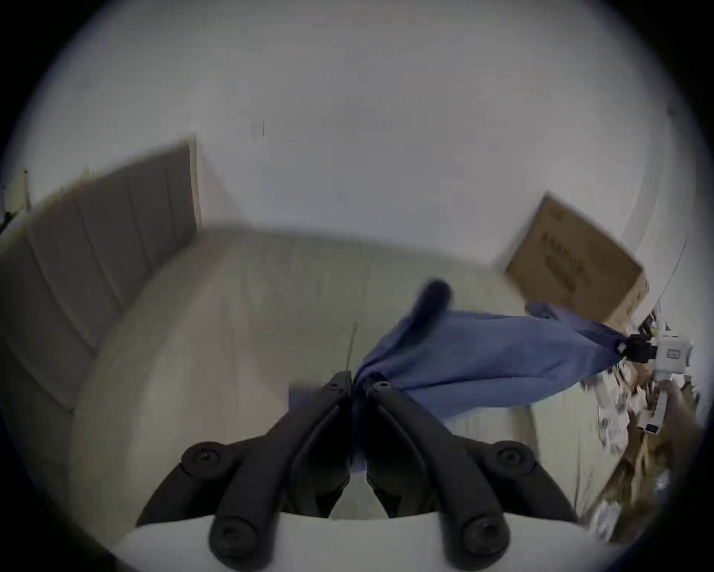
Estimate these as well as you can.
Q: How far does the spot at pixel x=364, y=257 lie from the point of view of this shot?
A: The camera is 559 millimeters from the spot at pixel x=364, y=257.
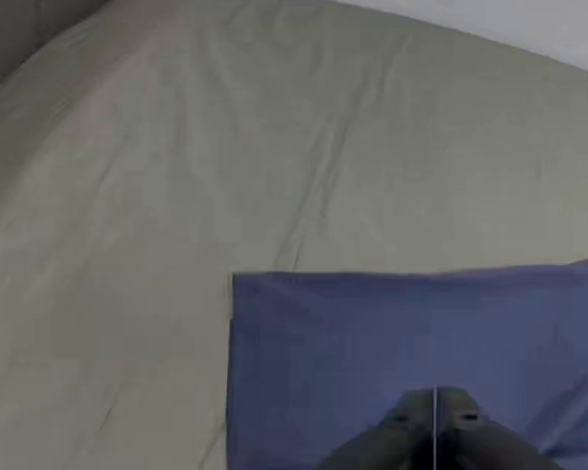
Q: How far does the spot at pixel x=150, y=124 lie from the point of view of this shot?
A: The camera is 546 millimeters from the spot at pixel x=150, y=124.
